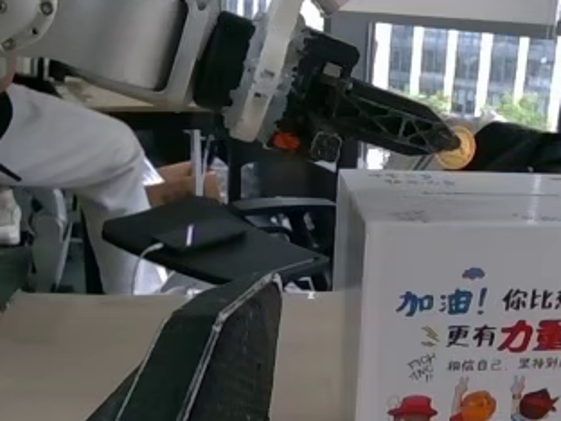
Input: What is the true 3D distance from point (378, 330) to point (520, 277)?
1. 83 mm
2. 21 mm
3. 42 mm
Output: 1
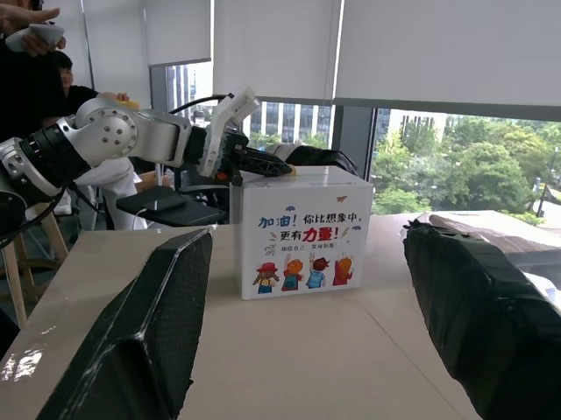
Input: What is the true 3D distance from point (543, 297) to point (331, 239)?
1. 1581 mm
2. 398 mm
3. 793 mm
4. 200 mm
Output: 2
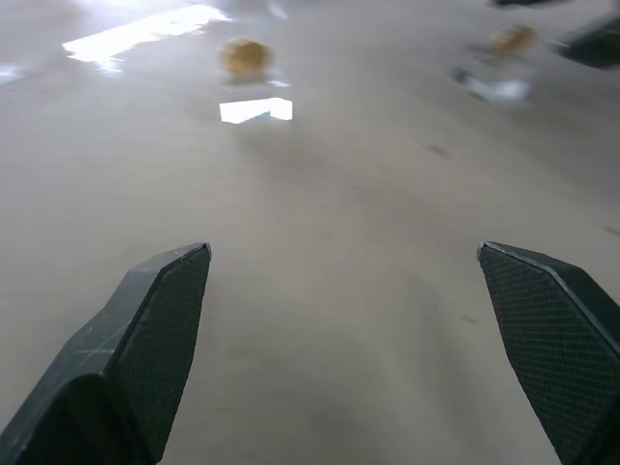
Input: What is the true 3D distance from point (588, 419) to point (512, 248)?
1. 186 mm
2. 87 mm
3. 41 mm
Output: 3
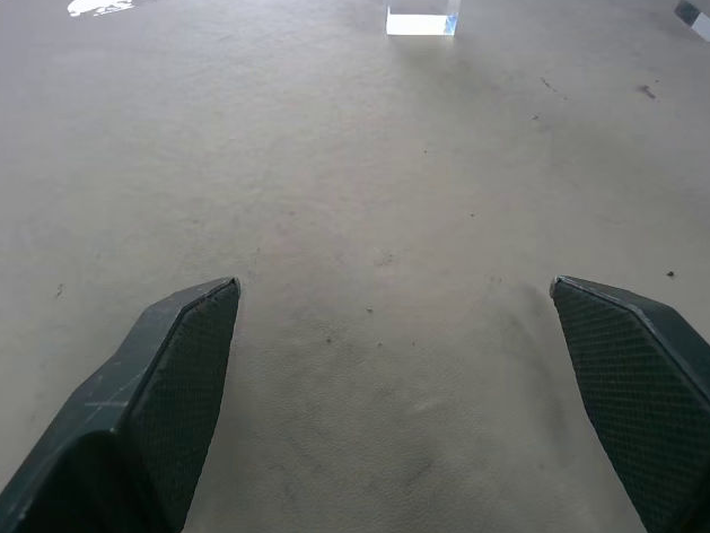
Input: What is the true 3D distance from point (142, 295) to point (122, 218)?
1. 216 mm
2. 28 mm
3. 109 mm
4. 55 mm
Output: 2
